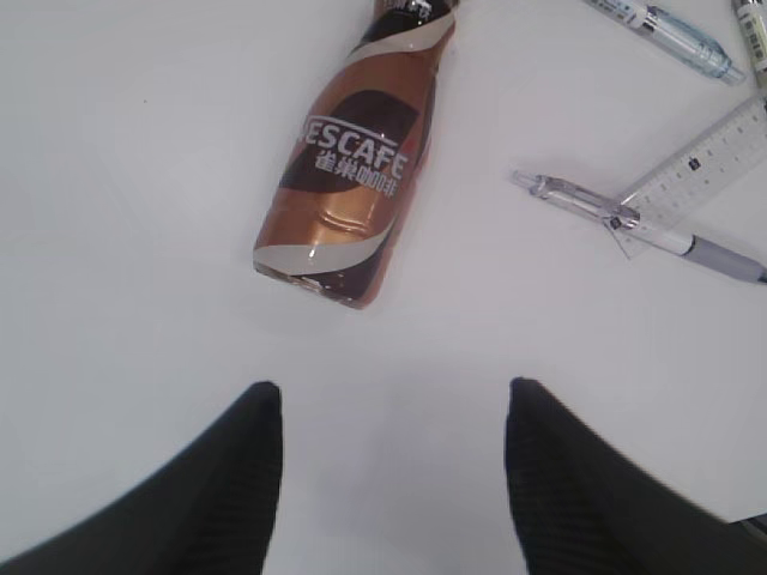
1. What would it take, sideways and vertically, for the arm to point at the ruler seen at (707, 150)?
158 mm right, 21 mm up
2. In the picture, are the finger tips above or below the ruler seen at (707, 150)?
below
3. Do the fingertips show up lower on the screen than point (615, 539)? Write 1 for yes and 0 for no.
0
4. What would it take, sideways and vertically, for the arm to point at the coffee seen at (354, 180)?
15 mm left, 21 mm up
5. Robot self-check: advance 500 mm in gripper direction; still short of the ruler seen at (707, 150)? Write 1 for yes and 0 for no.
0
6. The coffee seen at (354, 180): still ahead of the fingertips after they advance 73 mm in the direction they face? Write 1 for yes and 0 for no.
1
